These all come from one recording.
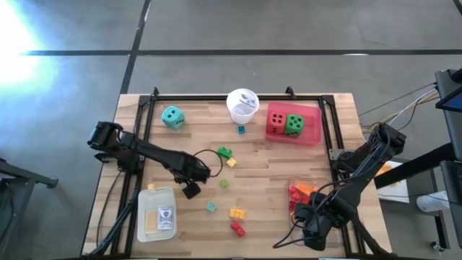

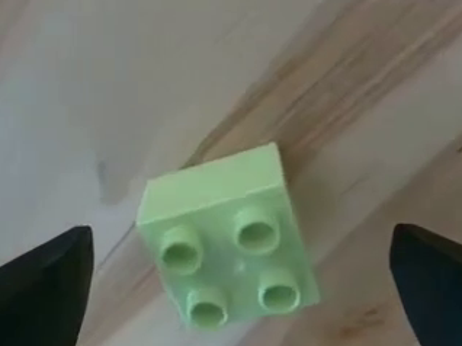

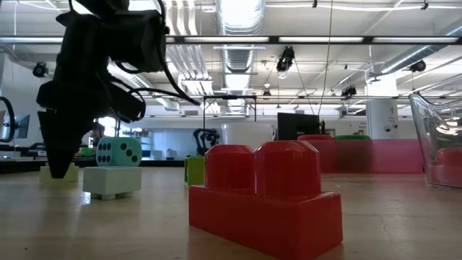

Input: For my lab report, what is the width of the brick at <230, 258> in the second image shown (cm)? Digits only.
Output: 2.9
